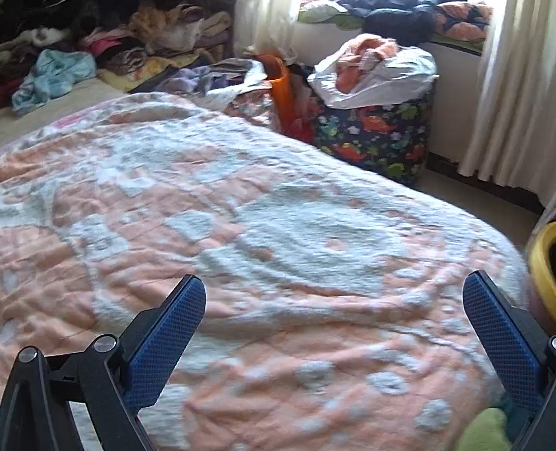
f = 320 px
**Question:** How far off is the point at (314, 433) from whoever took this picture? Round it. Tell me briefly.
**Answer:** Looks like 0.17 m.

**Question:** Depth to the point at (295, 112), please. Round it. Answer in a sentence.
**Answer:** That's 1.64 m.

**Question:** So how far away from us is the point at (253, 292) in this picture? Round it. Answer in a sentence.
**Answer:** It's roughly 0.26 m from the lens.

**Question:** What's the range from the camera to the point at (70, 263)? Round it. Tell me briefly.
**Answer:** Approximately 0.27 m.

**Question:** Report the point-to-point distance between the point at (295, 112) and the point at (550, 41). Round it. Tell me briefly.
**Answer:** Approximately 1.31 m.

